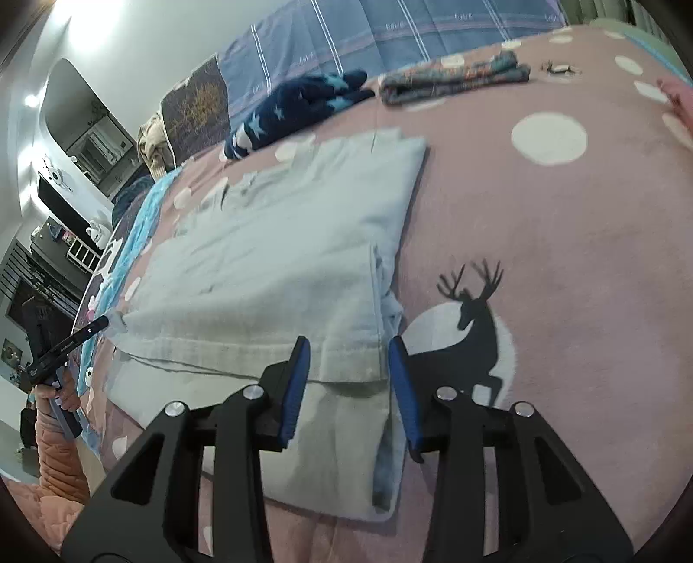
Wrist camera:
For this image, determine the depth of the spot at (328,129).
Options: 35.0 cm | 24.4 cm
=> 35.0 cm
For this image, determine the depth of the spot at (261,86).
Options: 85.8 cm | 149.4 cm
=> 85.8 cm
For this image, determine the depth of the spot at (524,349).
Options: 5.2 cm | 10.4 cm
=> 10.4 cm
